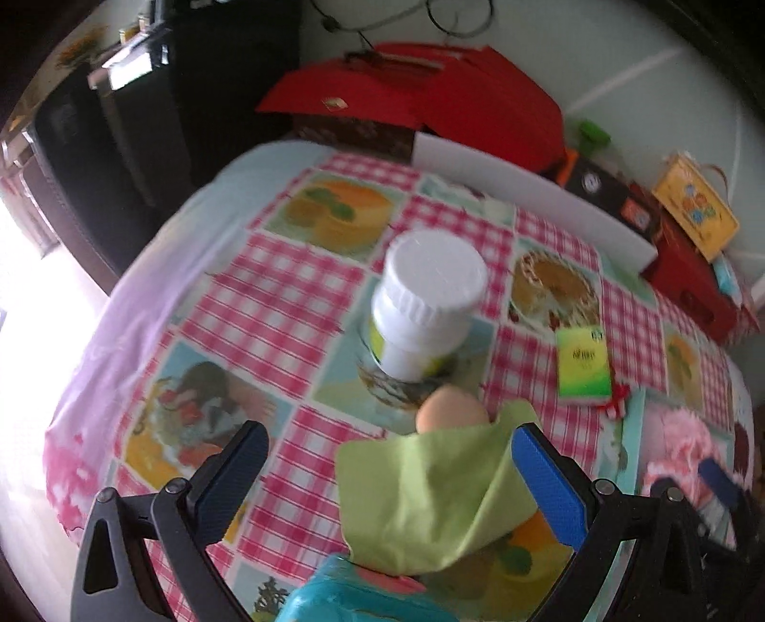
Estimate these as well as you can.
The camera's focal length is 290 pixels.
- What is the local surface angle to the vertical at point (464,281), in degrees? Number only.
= 88
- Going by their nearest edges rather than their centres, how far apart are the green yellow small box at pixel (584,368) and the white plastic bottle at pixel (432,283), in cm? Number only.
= 10.4
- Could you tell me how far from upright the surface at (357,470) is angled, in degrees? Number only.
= 87
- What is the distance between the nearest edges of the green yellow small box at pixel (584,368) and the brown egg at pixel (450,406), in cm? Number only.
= 6.6
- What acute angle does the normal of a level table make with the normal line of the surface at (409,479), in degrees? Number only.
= 52
